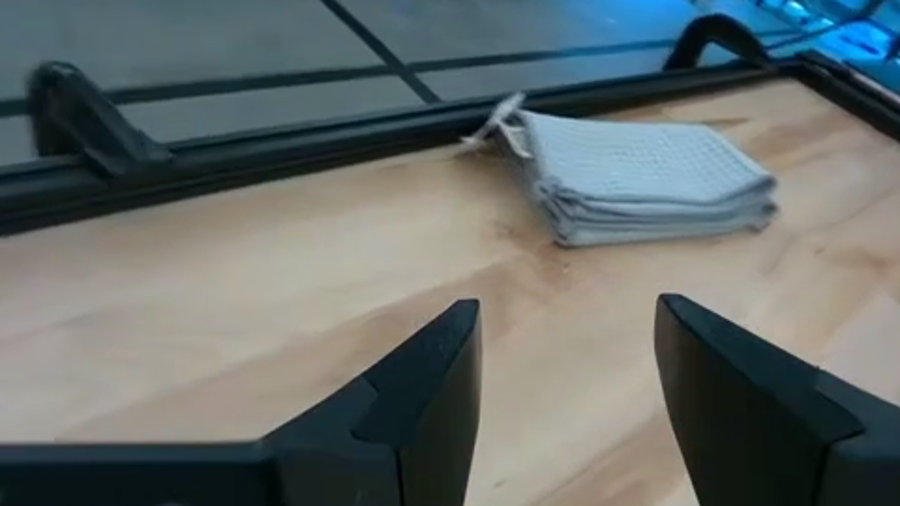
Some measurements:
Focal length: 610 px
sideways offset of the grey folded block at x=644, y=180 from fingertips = Right: 7.5 cm.
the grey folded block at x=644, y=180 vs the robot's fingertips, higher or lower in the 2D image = Higher.
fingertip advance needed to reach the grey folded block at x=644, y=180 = 28.1 cm.
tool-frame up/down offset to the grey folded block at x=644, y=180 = Down: 5.6 cm.
